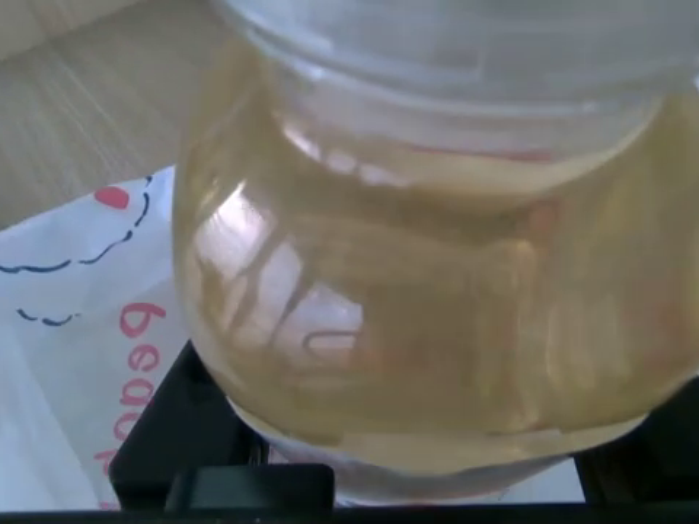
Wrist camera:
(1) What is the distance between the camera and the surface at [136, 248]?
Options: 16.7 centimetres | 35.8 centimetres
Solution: 16.7 centimetres
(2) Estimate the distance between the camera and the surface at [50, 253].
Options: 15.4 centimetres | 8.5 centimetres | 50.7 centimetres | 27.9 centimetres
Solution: 15.4 centimetres
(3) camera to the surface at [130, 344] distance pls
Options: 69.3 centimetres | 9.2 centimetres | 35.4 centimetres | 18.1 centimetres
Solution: 18.1 centimetres
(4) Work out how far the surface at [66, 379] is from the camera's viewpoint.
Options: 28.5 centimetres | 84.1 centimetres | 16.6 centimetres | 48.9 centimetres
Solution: 16.6 centimetres
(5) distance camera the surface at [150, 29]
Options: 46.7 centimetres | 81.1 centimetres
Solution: 46.7 centimetres
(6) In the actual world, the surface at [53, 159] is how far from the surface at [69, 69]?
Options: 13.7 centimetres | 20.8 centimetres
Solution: 13.7 centimetres
